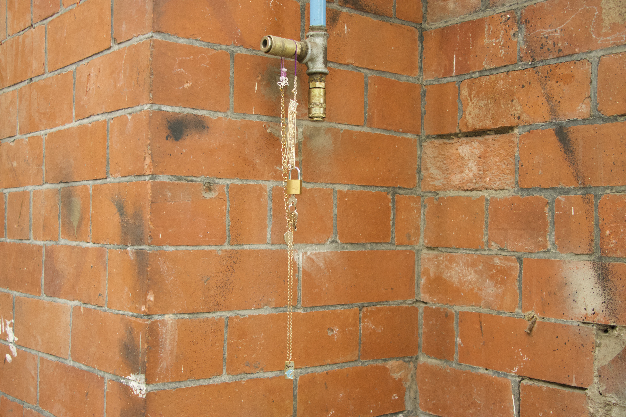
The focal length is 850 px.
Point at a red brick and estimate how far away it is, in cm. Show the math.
Pixel: (215, 280)
Opposite edges: (150, 284), (285, 277)
Apparent size = √((285 − 150)² + (284 − 277)²) = 135 px
Real size ≈ 19.8 cm
Depth = focal length × real size / apparent size = 850 × 19.8 / 135 = 124.7 cm
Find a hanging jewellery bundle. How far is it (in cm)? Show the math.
Pixel: (289, 200)
Opposite edges: (289, 378), (294, 40)
Apparent size = √((294 − 289)² + (378 − 40)²) = 338 px
Real size ≈ 51.1 cm
Depth = focal length × real size / apparent size = 850 × 51.1 / 338 = 128.5 cm
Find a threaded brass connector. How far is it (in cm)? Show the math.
Pixel: (317, 97)
Opposite edges: (317, 74), (317, 121)
Apparent size = 121 − 74 = 47 px
Real size ≈ 7.2 cm
Depth = focal length × real size / apparent size = 850 × 7.2 / 47 = 130.2 cm
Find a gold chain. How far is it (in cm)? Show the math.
Pixel: (288, 218)
Opposite edges: (280, 87), (290, 359)
Apparent size = √((290 − 280)² + (359 − 87)²) = 272 px
Real size ≈ 41.6 cm
Depth = focal length × real size / apparent size = 850 × 41.6 / 272 = 130.0 cm
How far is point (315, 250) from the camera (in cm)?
134.3
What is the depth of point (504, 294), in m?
1.346
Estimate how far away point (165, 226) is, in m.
1.208
